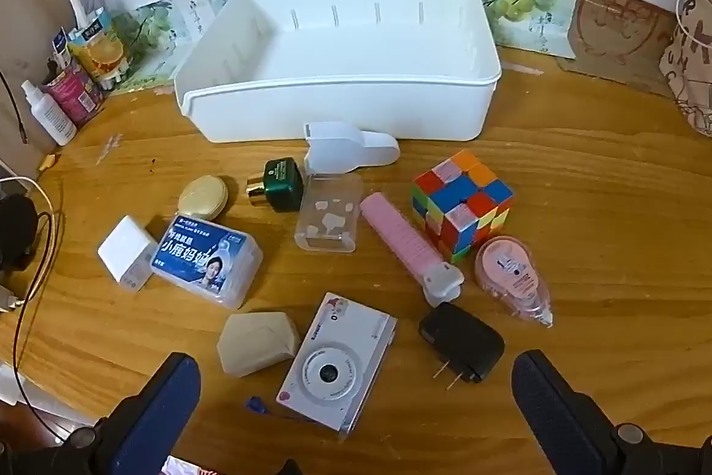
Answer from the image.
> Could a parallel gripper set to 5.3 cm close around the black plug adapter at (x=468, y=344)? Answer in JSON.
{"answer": true}
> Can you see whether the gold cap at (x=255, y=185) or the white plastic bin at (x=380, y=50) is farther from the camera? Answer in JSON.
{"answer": "white plastic bin"}
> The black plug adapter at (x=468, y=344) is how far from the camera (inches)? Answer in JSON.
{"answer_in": 9.6}
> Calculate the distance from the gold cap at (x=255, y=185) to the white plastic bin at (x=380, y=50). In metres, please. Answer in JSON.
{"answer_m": 0.254}
